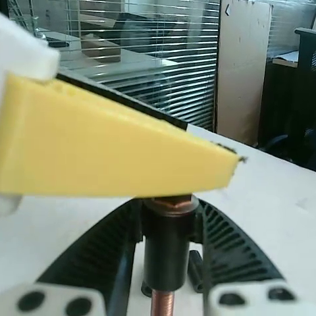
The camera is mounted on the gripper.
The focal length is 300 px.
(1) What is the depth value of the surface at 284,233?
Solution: 12.5 in.
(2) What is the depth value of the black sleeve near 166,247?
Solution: 4.8 in.
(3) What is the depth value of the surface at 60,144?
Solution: 2.8 in.
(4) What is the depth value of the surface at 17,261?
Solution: 10.7 in.
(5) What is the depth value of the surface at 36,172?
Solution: 2.7 in.
